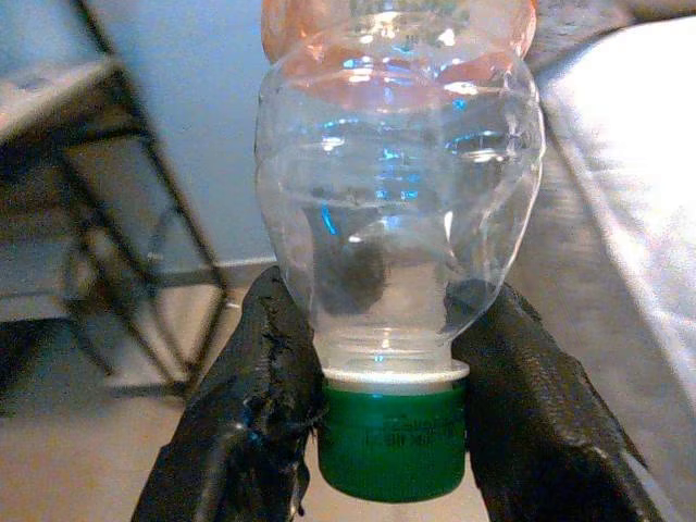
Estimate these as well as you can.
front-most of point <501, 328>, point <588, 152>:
Point <501, 328>
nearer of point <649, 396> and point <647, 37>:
Point <649, 396>
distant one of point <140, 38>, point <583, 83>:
Point <140, 38>
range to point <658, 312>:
359 mm
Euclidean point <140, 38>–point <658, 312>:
959 mm
